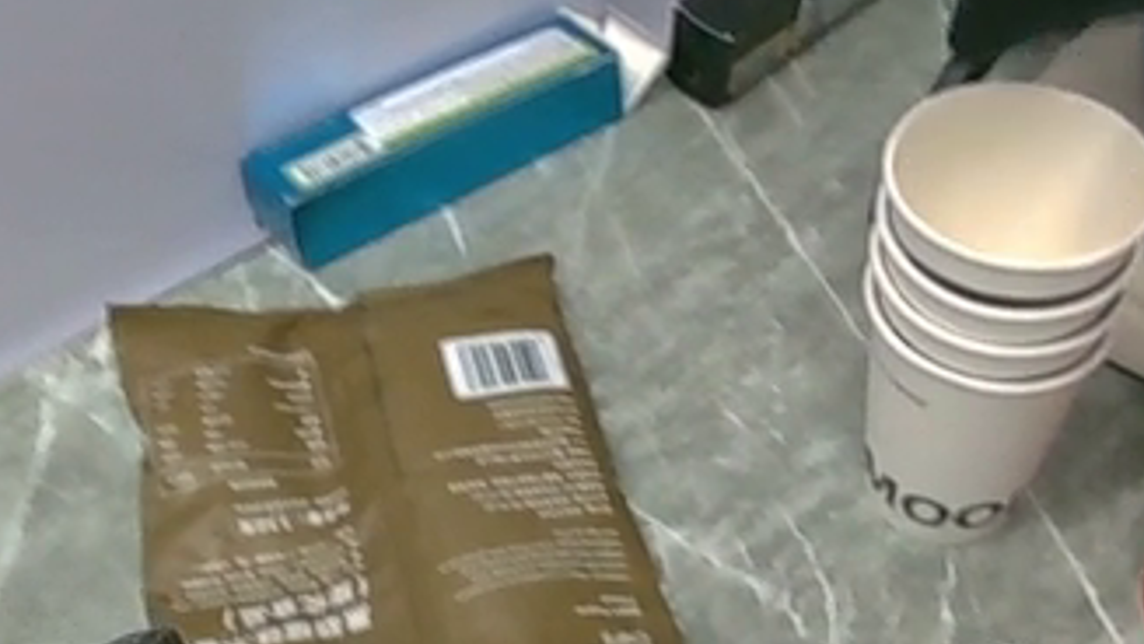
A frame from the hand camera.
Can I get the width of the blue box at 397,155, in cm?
5.8 cm
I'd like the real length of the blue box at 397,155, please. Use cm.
20.5 cm
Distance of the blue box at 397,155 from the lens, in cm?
63.9 cm
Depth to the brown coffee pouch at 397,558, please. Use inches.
20.2 in
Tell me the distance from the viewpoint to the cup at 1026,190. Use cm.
46.0 cm
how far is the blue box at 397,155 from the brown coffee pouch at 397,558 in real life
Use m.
0.223 m
